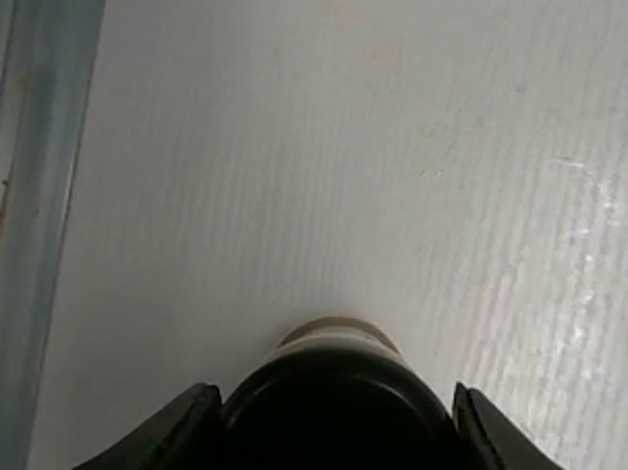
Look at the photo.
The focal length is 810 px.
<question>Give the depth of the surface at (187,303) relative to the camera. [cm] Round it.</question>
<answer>~26 cm</answer>
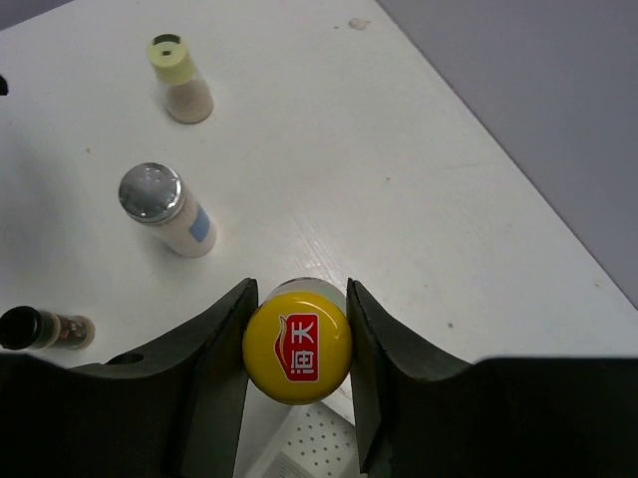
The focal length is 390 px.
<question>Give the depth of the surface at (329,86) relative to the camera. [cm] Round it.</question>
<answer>~57 cm</answer>
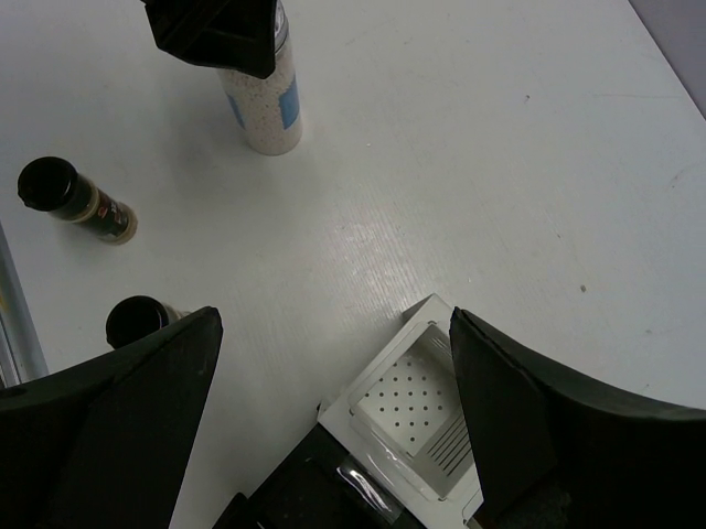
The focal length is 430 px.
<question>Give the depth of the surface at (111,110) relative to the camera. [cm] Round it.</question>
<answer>~43 cm</answer>
